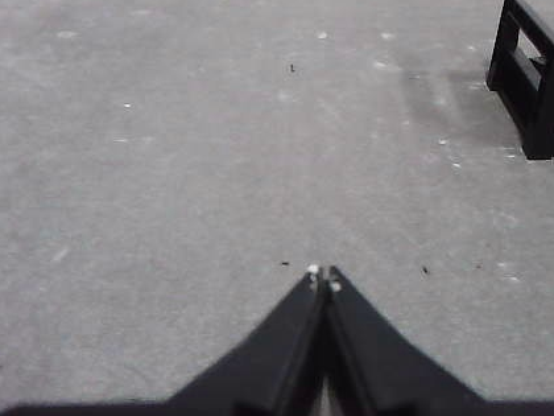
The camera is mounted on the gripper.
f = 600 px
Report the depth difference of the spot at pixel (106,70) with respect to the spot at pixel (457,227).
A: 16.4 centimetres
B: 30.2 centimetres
A
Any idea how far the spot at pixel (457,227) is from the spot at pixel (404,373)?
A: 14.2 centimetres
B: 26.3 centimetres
B
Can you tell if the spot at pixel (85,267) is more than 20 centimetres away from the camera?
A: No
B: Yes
B
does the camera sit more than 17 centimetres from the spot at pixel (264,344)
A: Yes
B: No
B
